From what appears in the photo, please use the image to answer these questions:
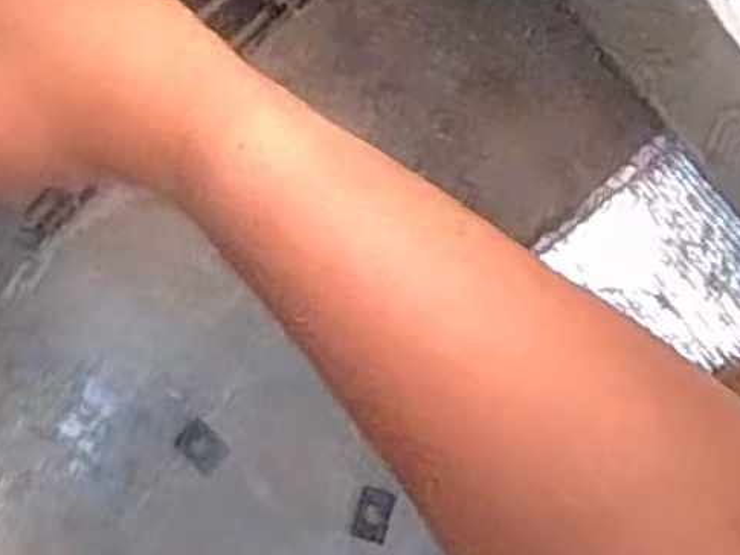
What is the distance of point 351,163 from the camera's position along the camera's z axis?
338 mm

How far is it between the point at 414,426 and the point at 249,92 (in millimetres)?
111

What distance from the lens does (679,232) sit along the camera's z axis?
55.2 cm

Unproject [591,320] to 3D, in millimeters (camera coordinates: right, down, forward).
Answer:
(69, 13, 341)

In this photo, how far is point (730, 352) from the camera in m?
0.545

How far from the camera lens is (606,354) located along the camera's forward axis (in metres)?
0.336

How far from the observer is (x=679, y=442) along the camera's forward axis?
12.81 inches

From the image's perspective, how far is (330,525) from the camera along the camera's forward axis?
1.880 ft

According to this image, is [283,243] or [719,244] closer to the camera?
[283,243]

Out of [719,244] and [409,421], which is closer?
[409,421]

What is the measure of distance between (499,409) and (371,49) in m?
0.312

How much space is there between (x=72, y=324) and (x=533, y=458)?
33.4 cm

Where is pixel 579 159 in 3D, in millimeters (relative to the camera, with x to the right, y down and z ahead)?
(112, -63, 580)

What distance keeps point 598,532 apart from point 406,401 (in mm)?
64

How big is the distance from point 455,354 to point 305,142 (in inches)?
3.07

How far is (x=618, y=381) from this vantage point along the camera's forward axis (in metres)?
0.332

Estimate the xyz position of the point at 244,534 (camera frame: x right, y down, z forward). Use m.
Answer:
(-0.061, 0.125, 0.570)

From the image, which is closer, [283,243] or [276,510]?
[283,243]

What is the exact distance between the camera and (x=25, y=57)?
31.2 cm

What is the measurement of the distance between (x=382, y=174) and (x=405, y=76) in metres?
0.260

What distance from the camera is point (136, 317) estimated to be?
58.4 centimetres
